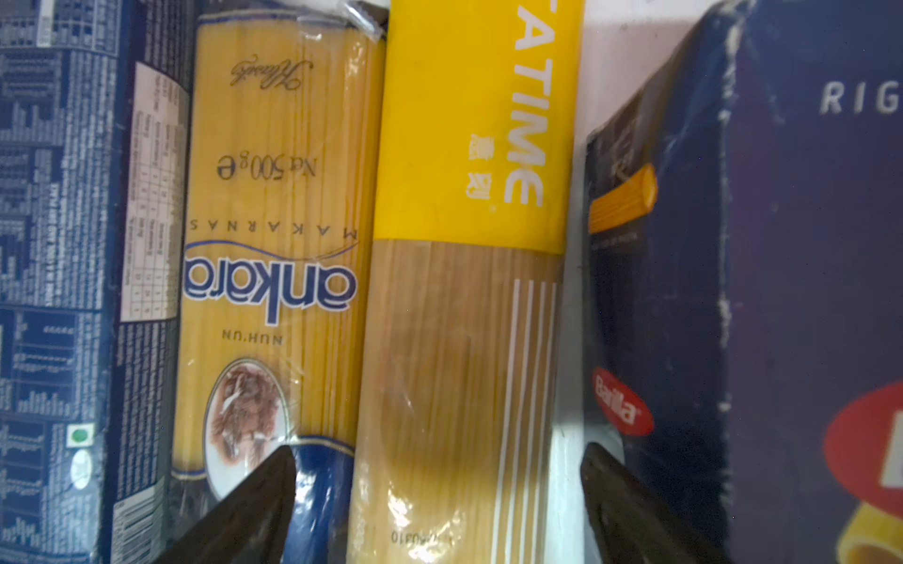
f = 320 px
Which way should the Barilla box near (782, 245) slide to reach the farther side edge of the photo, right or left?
left
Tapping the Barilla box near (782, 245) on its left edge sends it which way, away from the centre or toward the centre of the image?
away from the centre
